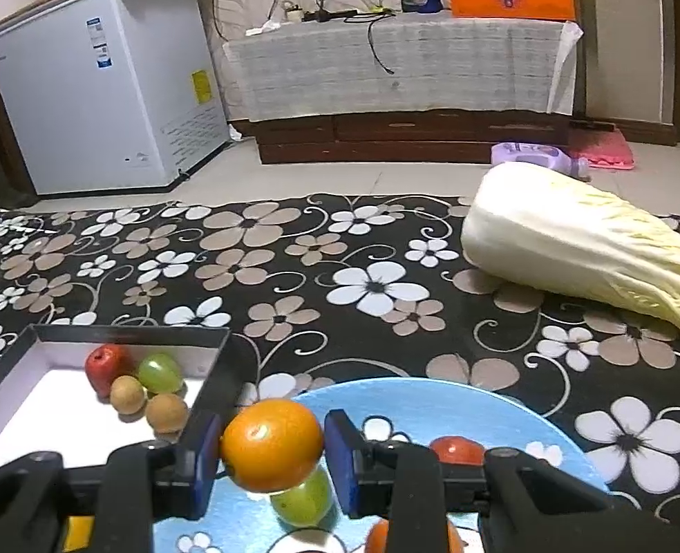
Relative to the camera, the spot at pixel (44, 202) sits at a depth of two hundred eight centimetres.
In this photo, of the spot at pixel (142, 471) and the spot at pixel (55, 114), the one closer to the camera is the spot at pixel (142, 471).
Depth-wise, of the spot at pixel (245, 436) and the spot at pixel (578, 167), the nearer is the spot at pixel (245, 436).
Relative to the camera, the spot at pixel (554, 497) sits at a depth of eight centimetres.
